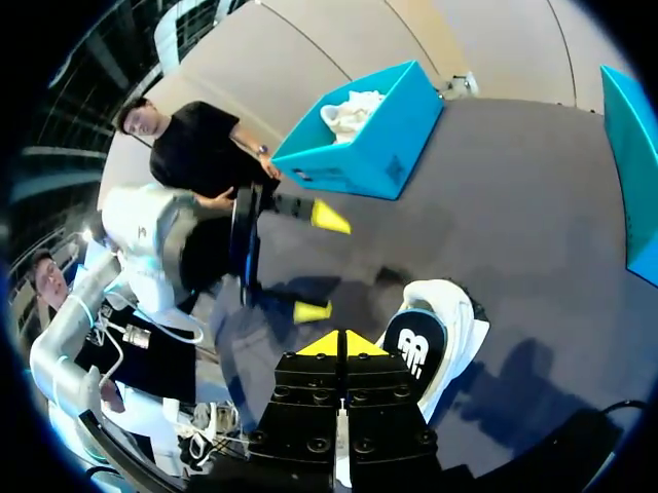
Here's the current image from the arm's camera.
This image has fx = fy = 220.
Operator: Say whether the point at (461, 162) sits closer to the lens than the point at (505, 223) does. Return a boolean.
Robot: False
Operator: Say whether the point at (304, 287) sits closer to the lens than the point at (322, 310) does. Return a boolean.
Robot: False
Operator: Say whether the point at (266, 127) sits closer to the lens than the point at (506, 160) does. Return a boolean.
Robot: False
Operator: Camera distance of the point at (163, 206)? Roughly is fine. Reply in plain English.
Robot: 172 millimeters or so.
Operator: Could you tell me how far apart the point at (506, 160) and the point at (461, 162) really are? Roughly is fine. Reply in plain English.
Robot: approx 85 millimeters
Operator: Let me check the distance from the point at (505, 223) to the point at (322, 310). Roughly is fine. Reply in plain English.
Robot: About 259 millimeters apart.
